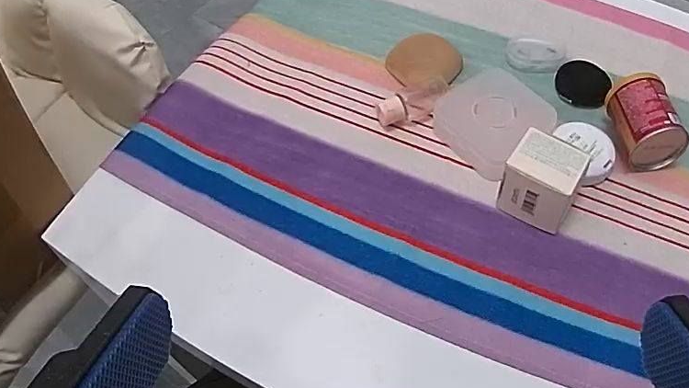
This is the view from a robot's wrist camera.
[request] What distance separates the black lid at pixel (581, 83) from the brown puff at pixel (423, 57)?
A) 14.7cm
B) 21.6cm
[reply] A
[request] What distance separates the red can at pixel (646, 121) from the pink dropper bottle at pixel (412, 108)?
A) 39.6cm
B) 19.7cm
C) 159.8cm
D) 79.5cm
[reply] B
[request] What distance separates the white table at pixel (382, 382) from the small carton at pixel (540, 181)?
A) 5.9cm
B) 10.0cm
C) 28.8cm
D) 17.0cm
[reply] D
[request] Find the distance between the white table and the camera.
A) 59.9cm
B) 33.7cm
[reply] B
